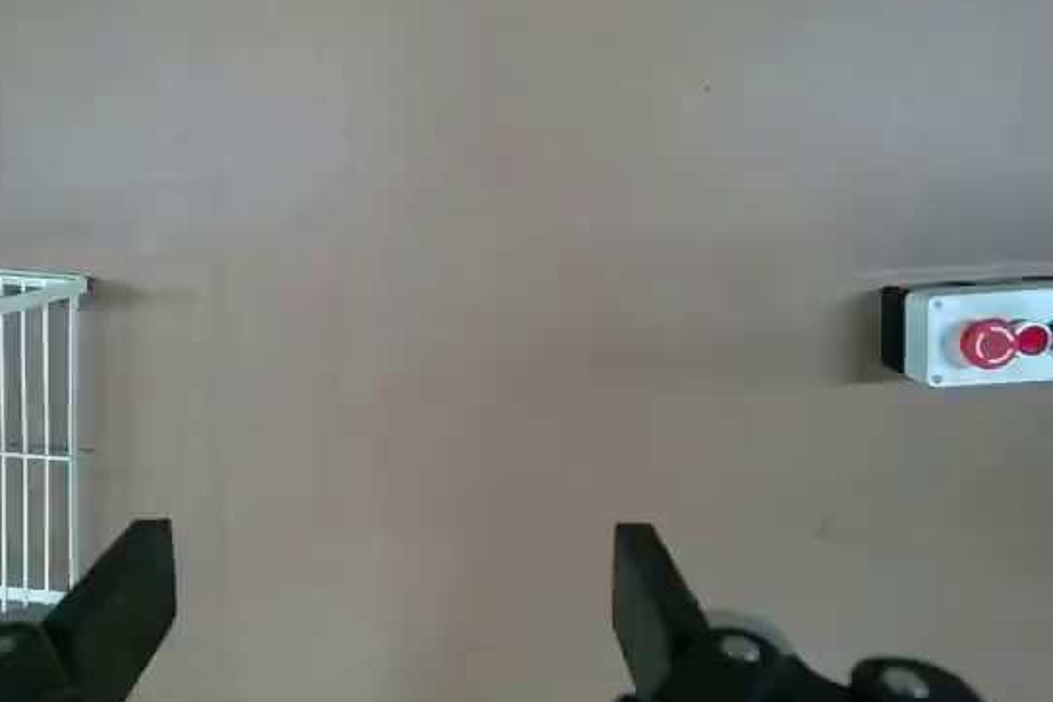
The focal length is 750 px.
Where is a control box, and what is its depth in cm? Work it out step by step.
Pixel: (947, 333)
Opposite edges: (965, 284), (970, 386)
Span in pixels = √((970 − 965)² + (386 − 284)²) = 102 px
Actual span ≈ 7.8 cm
Depth = focal length × actual span ÷ span in pixels = 750 × 7.8 ÷ 102 = 57.4 cm
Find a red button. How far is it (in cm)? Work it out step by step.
Pixel: (990, 343)
Opposite edges: (989, 320), (989, 368)
Span in pixels = 368 − 320 = 48 px
Actual span ≈ 3.6 cm
Depth = focal length × actual span ÷ span in pixels = 750 × 3.6 ÷ 48 = 56.2 cm
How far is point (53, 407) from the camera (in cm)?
65.9
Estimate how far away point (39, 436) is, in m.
0.662
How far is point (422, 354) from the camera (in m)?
0.646
